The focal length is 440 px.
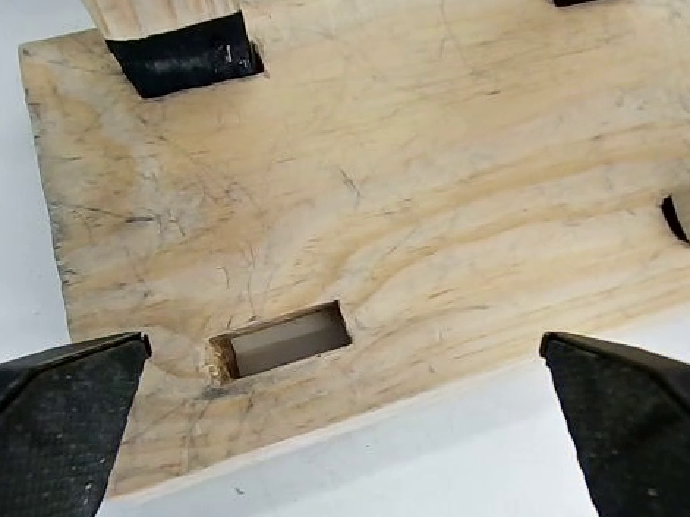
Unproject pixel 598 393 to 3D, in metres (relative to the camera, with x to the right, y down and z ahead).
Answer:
(0.044, 0.024, 0.075)

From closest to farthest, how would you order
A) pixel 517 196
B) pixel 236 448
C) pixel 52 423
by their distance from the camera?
pixel 52 423, pixel 236 448, pixel 517 196

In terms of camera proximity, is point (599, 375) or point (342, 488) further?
point (342, 488)

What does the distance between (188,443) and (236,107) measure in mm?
98

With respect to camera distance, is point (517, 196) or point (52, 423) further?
point (517, 196)

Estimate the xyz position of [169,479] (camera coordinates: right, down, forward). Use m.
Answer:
(-0.043, 0.053, 0.102)

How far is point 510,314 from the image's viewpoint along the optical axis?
121mm

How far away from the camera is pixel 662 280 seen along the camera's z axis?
0.416ft

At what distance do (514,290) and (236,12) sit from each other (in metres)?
0.109

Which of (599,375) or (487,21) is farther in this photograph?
(487,21)

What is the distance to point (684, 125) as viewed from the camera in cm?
14.7

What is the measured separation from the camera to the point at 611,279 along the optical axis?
0.414ft

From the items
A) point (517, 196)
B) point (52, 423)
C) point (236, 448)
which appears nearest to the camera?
point (52, 423)

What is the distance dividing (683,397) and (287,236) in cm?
9.6

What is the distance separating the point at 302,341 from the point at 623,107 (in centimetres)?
12.6

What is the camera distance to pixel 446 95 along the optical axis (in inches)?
5.82

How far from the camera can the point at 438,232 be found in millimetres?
130

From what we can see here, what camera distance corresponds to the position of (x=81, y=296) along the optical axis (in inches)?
4.69

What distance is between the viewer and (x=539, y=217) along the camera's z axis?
0.133 meters

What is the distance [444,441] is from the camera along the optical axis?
0.128 metres

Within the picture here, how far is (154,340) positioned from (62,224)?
44 mm

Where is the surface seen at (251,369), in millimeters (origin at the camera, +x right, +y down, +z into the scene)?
(-25, 30, 116)

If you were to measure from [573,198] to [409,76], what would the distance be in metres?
0.063
